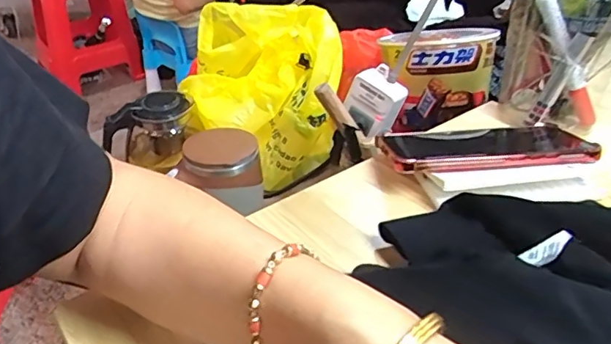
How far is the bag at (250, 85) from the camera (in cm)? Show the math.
Opposite edges: (267, 5), (268, 193)
Actual size ≈ 26.5 cm
Size in the image = √((268 − 267)² + (193 − 5)²) = 188 px
Focal length ≈ 530 px
Depth = focal length × actual size ÷ size in the image = 530 × 26.5 ÷ 188 = 74.7 cm
